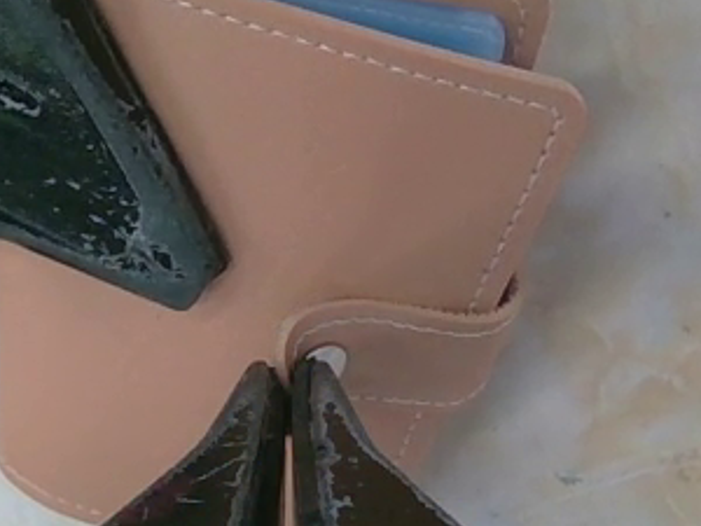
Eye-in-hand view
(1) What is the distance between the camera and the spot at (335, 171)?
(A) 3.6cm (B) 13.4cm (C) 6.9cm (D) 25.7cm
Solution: B
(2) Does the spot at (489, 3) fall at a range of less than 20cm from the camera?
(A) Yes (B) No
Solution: A
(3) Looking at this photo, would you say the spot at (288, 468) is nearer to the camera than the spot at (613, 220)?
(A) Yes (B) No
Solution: A
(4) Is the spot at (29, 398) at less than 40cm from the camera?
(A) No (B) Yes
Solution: B
